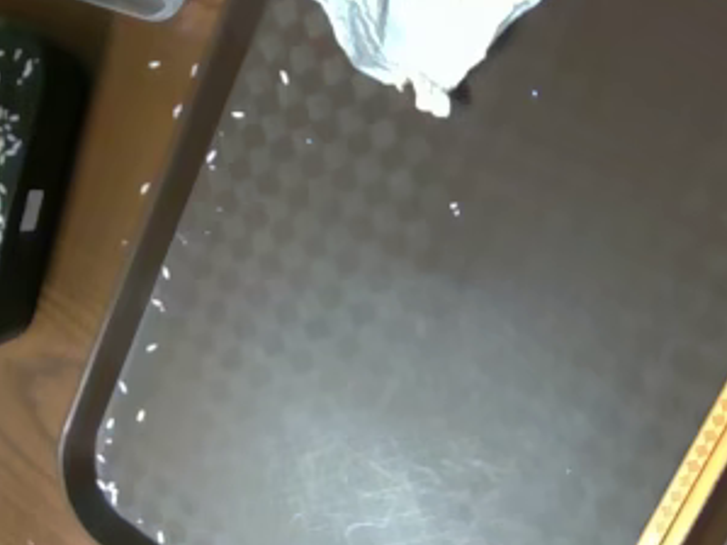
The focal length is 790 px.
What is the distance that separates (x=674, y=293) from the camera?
12.74 inches

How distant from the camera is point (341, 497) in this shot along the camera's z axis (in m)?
0.38

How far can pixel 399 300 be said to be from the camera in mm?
365

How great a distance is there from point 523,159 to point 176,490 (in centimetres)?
24.4

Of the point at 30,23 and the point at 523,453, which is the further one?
the point at 30,23

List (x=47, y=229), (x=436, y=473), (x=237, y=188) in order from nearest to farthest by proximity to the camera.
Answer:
1. (x=436, y=473)
2. (x=237, y=188)
3. (x=47, y=229)

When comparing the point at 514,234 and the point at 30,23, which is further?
the point at 30,23

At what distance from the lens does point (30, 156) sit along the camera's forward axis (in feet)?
1.31

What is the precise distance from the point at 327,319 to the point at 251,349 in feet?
0.14

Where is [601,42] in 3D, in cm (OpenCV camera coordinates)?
(9.9, -9.6, 32.9)

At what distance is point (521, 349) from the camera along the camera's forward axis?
346 mm

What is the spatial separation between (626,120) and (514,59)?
0.178 feet

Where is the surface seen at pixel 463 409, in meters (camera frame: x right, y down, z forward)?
(0.044, 0.061, 0.357)

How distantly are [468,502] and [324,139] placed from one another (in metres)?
0.18

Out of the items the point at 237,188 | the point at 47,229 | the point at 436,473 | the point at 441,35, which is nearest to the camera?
the point at 441,35

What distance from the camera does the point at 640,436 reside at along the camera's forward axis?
1.085 ft

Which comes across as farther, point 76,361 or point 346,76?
point 76,361

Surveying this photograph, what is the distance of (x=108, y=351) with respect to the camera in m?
0.42

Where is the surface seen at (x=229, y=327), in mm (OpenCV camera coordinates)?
(-68, 27, 398)

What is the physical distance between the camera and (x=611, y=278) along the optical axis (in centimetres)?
33.2

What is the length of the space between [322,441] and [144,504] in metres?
0.11

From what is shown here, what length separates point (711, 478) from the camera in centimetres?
32.1

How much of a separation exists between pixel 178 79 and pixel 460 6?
6.13 inches
